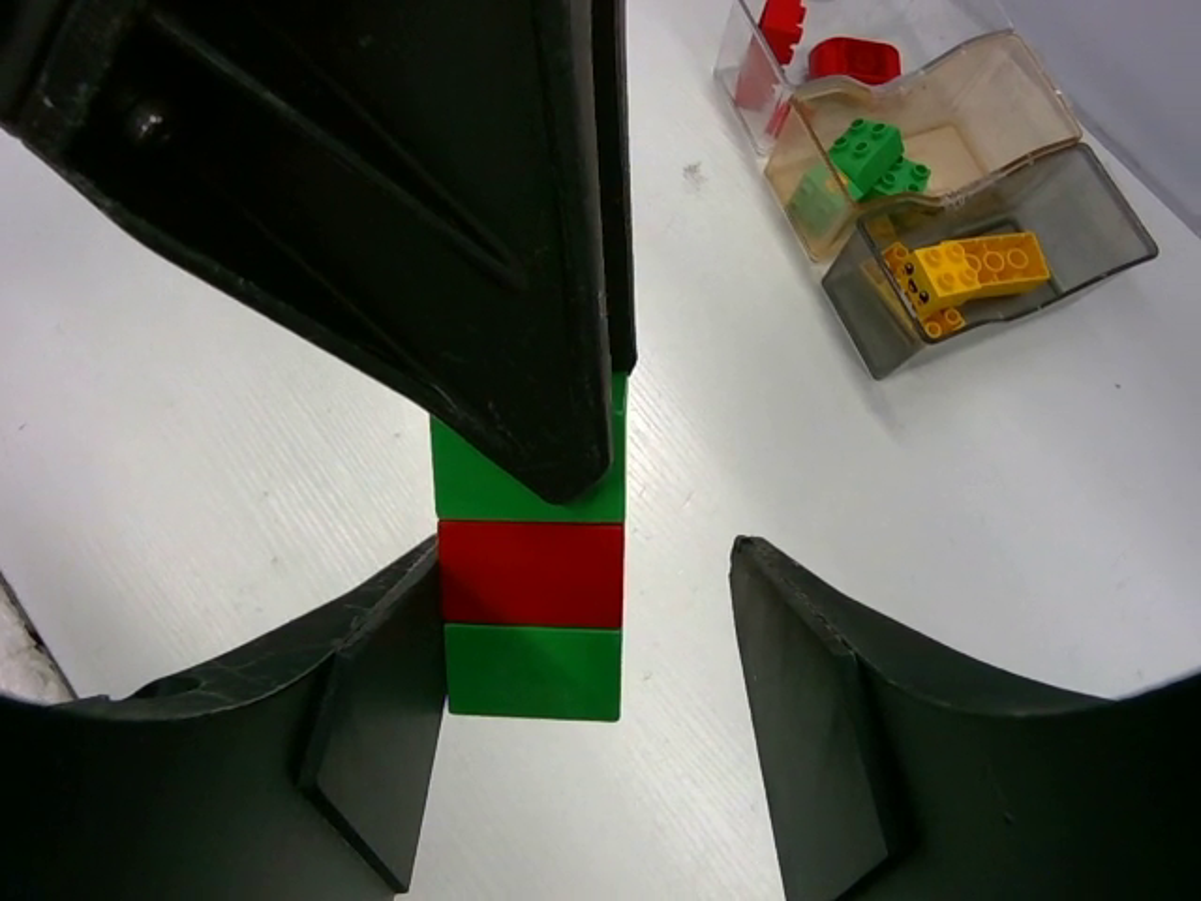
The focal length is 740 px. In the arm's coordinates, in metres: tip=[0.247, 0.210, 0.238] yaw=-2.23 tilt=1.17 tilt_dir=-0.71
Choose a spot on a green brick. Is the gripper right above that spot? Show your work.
Green brick: pixel (507, 671)
Where the gripper would land: (594, 550)
Offset right in the picture ≈ -0.017 m
Offset up in the picture ≈ -0.024 m
Picture right, in the arm's axes = (cos(yaw), sin(yaw)) = (cos(-2.23), sin(-2.23)) = (-0.612, -0.790)
Picture up, in the arm's axes = (-sin(yaw), cos(yaw)) = (0.790, -0.612)
Move = offset right * picture right + offset up * picture up = -0.017 * (-0.612, -0.790) + (-0.024) * (0.790, -0.612) = (-0.009, 0.028) m
Goal = tip + move = (0.247, 0.210) + (-0.009, 0.028) = (0.238, 0.238) m
Distance to move = sqrt((-0.009)^2 + 0.028^2) = 0.029 m
Lined up (within 0.02 m)? 0.029 >= 0.02, so no
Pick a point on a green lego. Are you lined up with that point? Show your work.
Green lego: pixel (869, 145)
Where the gripper would land: (594, 550)
Offset right in the picture ≈ 0.183 m
Offset up in the picture ≈ 0.277 m
Picture right, in the arm's axes = (cos(yaw), sin(yaw)) = (cos(-2.23), sin(-2.23)) = (-0.612, -0.790)
Picture up, in the arm's axes = (-sin(yaw), cos(yaw)) = (0.790, -0.612)
Move = offset right * picture right + offset up * picture up = 0.183 * (-0.612, -0.790) + 0.277 * (0.790, -0.612) = (0.107, -0.314) m
Goal = tip + move = (0.247, 0.210) + (0.107, -0.314) = (0.354, -0.104) m
Distance to move = sqrt(0.107^2 + (-0.314)^2) = 0.332 m
Lined up (within 0.02 m)? 0.332 >= 0.02, so no
